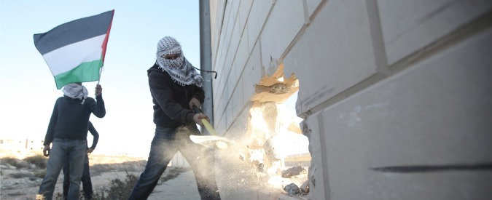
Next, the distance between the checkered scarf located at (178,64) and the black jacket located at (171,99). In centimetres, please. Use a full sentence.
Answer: The vector from the checkered scarf located at (178,64) to the black jacket located at (171,99) has a length of 45 cm.
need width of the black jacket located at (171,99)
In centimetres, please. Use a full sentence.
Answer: The black jacket located at (171,99) is approximately 49 cm in width.
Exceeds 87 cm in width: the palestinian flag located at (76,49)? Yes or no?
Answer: Yes
